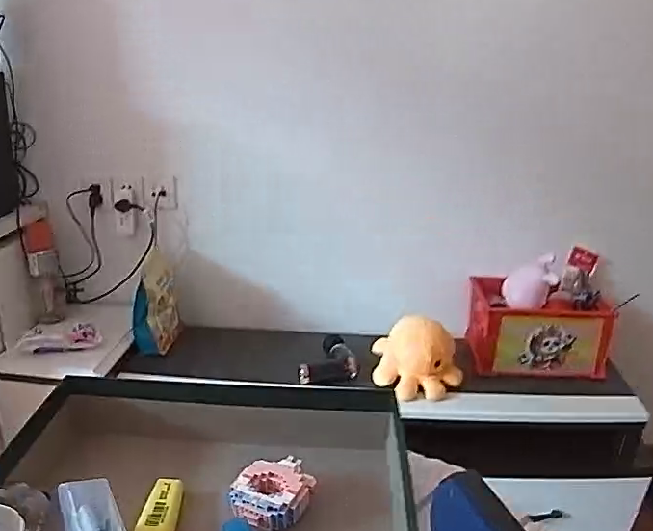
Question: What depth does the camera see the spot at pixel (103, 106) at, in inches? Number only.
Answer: 54.0

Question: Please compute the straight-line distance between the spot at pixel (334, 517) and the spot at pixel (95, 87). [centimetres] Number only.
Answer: 128.3

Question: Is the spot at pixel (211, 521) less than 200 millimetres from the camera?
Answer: no

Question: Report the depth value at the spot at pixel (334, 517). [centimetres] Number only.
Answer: 39.8

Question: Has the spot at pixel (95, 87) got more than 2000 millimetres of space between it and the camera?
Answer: no

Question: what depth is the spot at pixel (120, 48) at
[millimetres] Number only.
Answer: 1332

